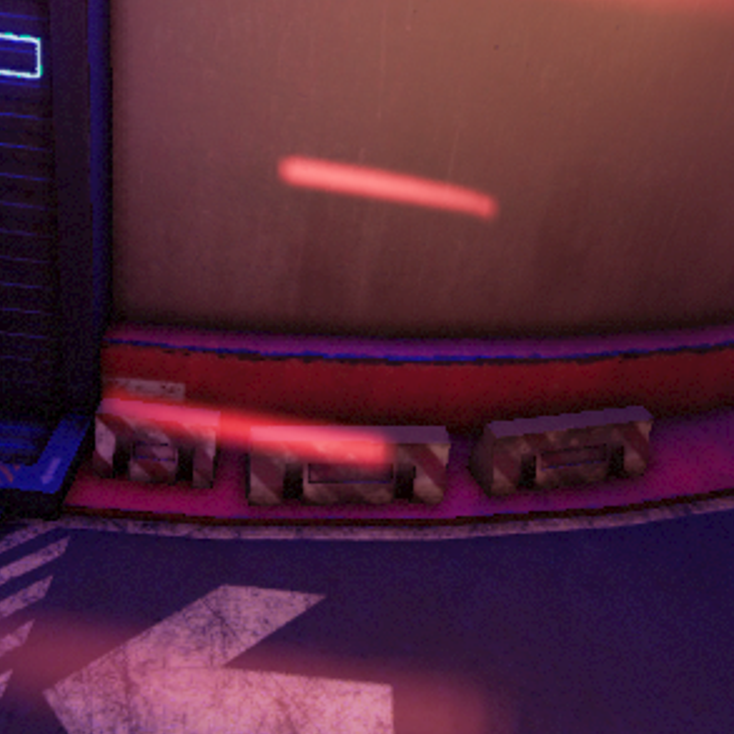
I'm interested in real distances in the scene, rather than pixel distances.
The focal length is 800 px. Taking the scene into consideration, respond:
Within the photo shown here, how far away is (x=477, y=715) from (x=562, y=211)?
6281 mm

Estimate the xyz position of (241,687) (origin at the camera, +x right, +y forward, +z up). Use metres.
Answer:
(-1.24, 8.09, -3.07)

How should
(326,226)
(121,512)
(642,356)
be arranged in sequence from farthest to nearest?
(642,356) > (326,226) > (121,512)

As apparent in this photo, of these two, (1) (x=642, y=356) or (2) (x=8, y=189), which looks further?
(1) (x=642, y=356)

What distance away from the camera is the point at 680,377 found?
12.6 meters

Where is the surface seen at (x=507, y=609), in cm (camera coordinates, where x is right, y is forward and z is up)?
(155, 943, -268)

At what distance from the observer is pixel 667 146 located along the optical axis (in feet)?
35.5

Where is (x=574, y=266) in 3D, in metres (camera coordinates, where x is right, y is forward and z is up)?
(2.92, 11.43, 1.47)

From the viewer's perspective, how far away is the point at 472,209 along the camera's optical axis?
10486 mm

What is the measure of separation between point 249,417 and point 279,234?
2571 millimetres

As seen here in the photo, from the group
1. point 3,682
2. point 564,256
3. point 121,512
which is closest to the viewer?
point 3,682

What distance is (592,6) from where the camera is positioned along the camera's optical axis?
9341 millimetres

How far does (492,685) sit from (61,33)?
800cm

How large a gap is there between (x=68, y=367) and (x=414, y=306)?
15.2ft

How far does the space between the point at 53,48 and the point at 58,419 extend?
4.91 m

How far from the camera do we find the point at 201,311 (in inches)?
421

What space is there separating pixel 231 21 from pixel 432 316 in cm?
479

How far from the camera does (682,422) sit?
42.6 ft

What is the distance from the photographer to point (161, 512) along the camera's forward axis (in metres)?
9.63

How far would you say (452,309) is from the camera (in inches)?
445

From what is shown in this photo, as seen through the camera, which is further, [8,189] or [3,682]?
[8,189]

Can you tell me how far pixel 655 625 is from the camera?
31.5 ft
